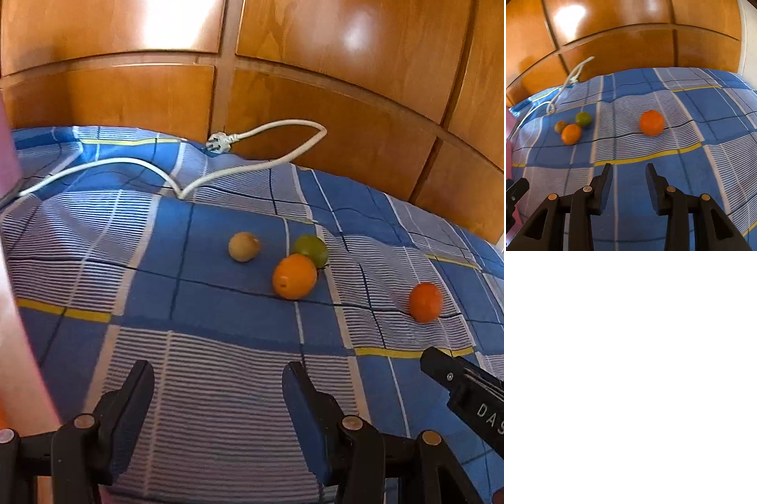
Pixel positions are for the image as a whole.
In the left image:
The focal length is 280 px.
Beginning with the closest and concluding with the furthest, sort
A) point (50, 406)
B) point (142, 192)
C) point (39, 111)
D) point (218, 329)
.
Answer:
point (50, 406) < point (218, 329) < point (142, 192) < point (39, 111)

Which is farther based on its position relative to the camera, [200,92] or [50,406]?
[200,92]

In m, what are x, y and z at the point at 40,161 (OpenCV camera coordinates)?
(-0.311, -0.153, 0.327)

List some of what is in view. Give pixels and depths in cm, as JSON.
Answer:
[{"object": "larger orange", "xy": [295, 275], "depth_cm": 21.7}, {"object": "glossy wooden panelled wall", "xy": [311, 63], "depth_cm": 34.1}, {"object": "tan-brown kiwi-like fruit", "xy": [243, 247], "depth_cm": 23.9}, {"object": "green round fruit", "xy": [310, 248], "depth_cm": 24.6}]

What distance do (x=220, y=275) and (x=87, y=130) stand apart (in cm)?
32.0

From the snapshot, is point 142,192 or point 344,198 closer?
point 142,192

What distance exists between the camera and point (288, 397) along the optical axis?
0.10 metres

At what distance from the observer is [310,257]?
24.4 centimetres

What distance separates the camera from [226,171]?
0.853 feet

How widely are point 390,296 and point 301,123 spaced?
231 millimetres

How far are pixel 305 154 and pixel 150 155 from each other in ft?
0.78

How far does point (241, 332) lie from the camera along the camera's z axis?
0.19 meters

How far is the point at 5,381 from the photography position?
10.9 cm

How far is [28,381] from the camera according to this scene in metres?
0.12

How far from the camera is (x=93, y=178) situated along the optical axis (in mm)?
293

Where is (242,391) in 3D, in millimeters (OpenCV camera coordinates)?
(-4, 83, 156)

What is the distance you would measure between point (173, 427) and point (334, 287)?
0.594 feet

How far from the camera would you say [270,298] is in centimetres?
22.3
